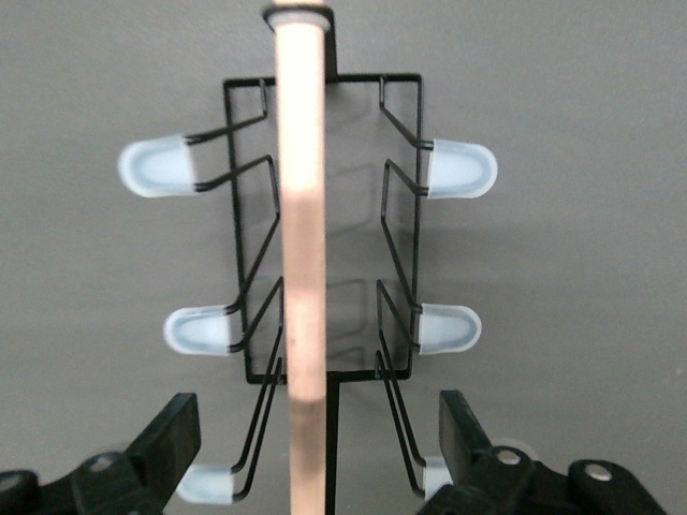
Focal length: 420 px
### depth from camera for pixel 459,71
I'd say 27.8 cm.

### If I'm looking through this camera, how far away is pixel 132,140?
Estimated at 28.6 cm.

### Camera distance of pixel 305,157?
That's 12.3 cm.

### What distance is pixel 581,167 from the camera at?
I'd say 29.7 cm.

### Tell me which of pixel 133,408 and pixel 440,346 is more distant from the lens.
Pixel 133,408 is farther.

